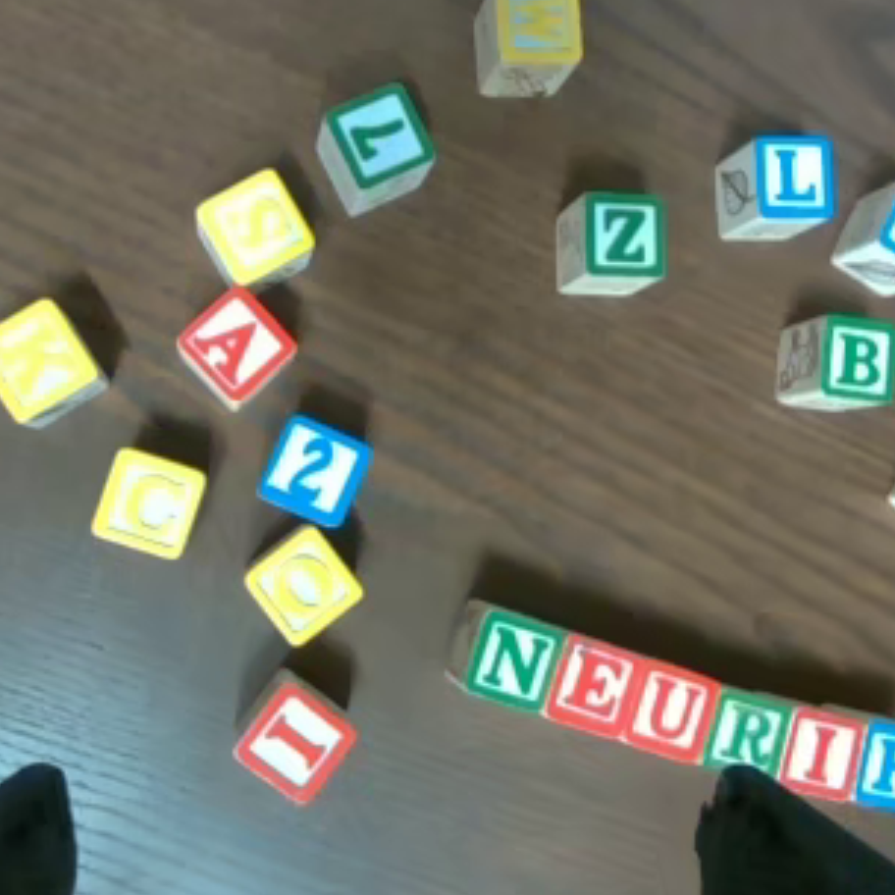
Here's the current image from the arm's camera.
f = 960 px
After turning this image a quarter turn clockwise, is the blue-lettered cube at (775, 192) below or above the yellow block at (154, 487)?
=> below
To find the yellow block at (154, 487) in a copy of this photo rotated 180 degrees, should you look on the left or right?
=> right
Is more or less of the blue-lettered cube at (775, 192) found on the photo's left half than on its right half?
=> less
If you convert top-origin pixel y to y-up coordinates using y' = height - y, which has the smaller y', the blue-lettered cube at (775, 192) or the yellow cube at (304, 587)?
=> the yellow cube
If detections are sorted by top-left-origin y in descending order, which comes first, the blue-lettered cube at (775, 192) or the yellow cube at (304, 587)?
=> the yellow cube
